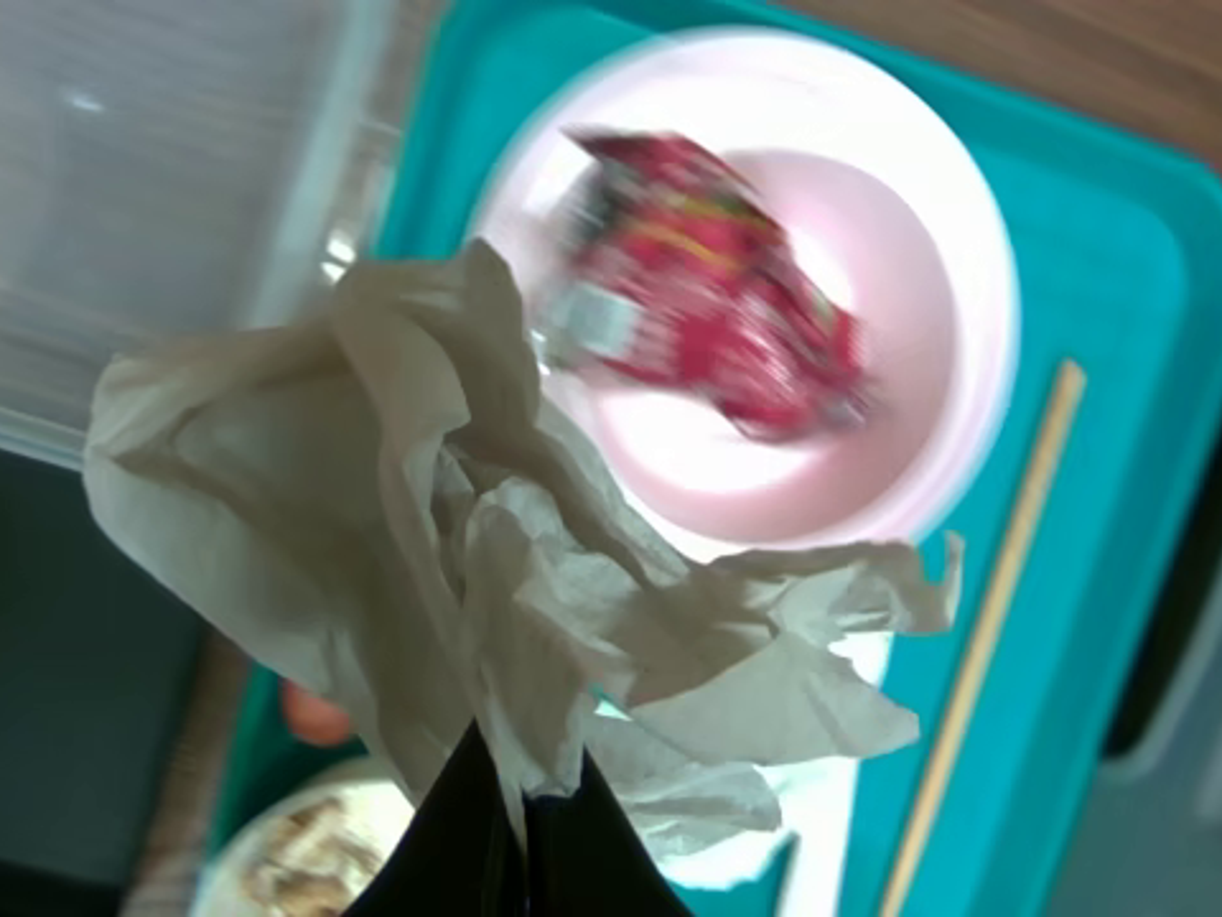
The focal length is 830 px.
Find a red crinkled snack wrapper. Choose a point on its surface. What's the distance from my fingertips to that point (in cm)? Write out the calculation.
Where the fingertips would meet: at (515, 755), depth ~ 9.5 cm
Red crinkled snack wrapper: at (688, 306), depth ~ 24.3 cm
Forward = object depth - fingertip depth = 24.3 - 9.5 = 14.8 cm
Right of the fingertips ~ 4.9 cm
Down from the fingertips ~ -7.9 cm
Total distance = sqrt(forward**2 + right**2 + down**2) = sqrt(14.8**2 + 4.9**2 + (-7.9)**2) = 17.5 cm
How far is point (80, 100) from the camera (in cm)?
26.6
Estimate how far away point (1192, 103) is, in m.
0.299
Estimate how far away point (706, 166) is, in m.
0.202
